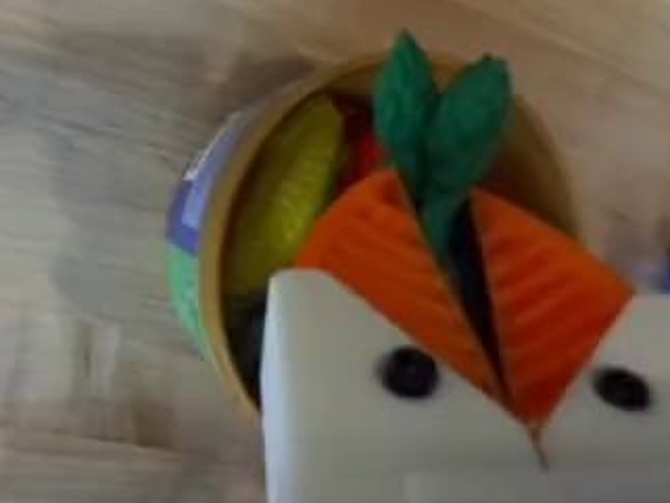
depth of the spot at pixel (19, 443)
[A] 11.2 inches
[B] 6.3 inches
A
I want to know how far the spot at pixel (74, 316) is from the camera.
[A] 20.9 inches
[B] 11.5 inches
B
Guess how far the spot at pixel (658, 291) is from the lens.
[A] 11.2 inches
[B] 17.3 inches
B
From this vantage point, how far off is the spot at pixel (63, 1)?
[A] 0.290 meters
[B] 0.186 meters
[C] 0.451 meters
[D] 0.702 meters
A
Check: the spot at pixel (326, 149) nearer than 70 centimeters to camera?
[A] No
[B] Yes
B
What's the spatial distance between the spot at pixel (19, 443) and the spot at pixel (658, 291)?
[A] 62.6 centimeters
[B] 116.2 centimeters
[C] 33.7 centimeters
C
